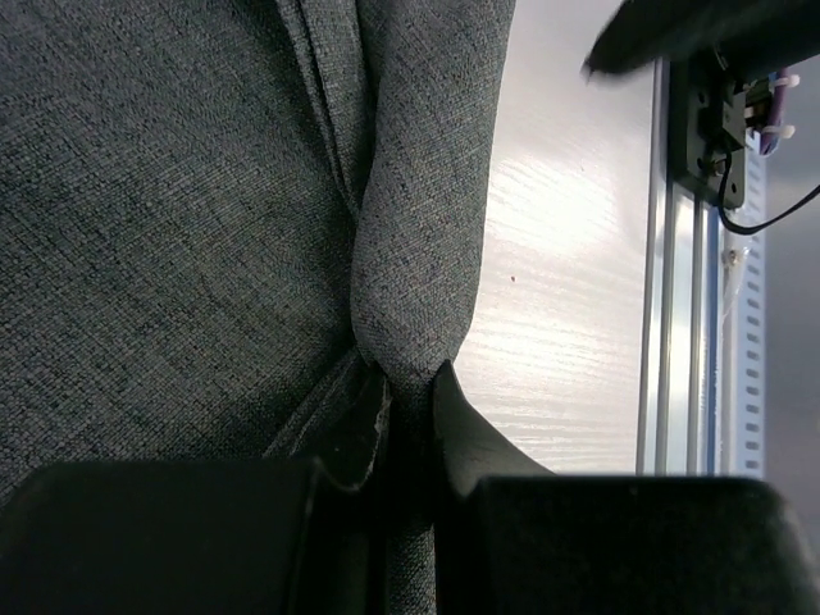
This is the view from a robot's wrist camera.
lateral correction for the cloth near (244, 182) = left
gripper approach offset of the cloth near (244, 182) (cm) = 3.2
